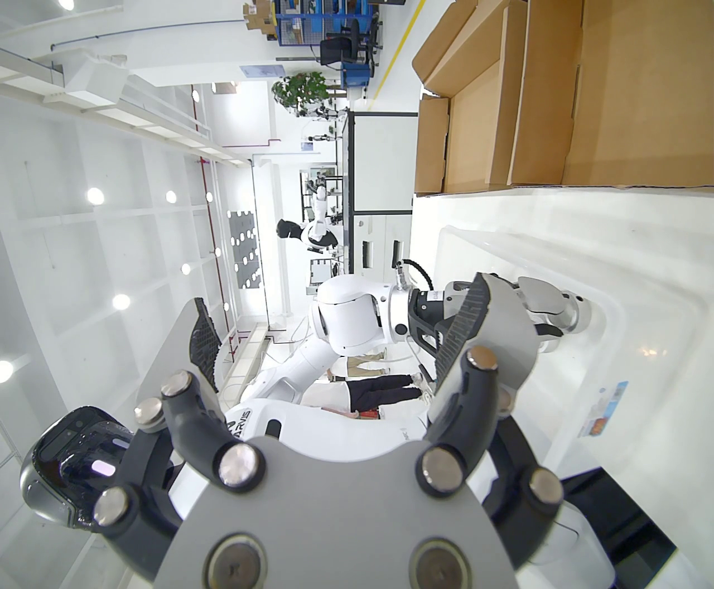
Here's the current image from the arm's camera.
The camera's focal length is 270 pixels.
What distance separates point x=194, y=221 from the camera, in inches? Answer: approximately 228.3 inches
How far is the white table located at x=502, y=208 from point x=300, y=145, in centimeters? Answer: approximately 639.7 centimeters
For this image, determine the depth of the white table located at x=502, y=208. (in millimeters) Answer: approximately 419 millimeters
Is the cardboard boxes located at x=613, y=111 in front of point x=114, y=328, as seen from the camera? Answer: yes
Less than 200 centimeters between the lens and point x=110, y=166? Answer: no
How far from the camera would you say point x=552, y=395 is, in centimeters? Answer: approximately 32.1 centimeters
